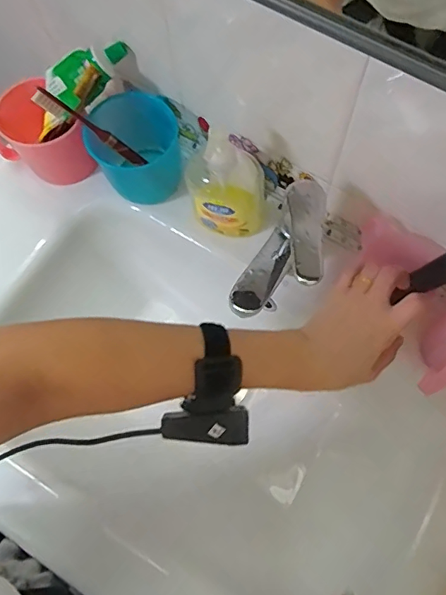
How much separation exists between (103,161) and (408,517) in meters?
0.510

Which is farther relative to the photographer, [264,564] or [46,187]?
[46,187]

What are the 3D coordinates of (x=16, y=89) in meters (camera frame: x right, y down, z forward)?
(-0.231, -0.238, 0.561)

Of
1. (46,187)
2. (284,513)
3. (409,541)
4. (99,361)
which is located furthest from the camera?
(46,187)

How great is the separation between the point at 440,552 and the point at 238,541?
0.237 metres

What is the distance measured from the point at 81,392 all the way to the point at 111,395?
2.3 cm

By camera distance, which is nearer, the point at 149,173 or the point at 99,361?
the point at 99,361

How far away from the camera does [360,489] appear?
1.786 feet

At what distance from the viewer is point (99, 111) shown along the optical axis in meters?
0.559

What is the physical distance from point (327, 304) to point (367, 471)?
0.240m

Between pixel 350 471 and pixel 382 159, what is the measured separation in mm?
350

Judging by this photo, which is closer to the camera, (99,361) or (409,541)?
(99,361)

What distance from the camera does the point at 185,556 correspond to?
1.787 feet

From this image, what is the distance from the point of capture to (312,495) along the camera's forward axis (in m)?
0.560

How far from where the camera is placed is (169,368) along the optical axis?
0.382 meters

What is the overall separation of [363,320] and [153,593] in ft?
1.175

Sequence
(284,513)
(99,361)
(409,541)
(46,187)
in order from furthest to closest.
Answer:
(46,187)
(284,513)
(409,541)
(99,361)

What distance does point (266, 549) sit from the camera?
54.3 centimetres

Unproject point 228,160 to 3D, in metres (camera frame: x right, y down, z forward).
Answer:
(0.007, -0.139, 0.481)

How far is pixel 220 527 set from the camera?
558 millimetres

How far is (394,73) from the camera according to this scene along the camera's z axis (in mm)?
348

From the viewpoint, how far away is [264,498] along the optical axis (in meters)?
0.568

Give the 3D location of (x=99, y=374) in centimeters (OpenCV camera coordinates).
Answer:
(-8.4, 5.2, 35.3)
